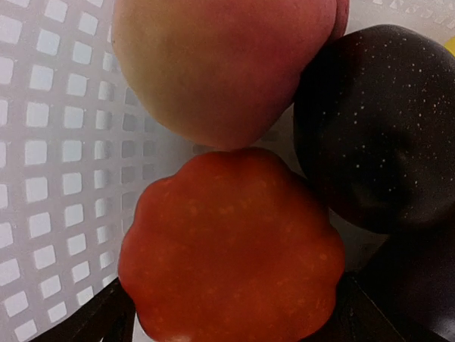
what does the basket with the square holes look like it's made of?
white plastic
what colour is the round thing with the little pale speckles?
dark purple, nearly black
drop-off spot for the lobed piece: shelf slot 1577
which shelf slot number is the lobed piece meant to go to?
slot 1577
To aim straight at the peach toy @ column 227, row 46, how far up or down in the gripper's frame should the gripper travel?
8.7 cm up
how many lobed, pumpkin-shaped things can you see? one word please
one
